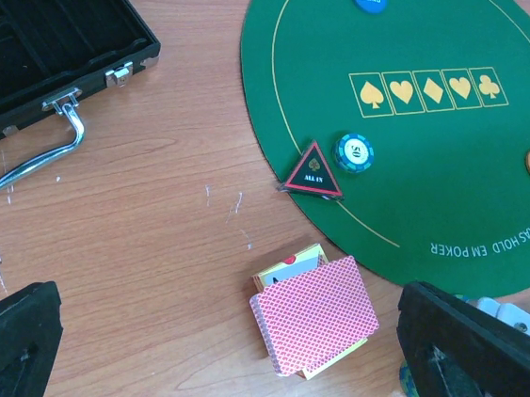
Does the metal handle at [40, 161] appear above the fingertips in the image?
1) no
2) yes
2
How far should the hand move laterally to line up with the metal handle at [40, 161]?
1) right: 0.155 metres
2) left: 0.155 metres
2
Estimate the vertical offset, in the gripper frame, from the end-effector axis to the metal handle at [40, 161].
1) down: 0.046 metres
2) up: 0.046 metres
1
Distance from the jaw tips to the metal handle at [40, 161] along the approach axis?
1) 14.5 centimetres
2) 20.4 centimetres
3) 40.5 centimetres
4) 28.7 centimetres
2
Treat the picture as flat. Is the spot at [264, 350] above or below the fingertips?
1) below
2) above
1
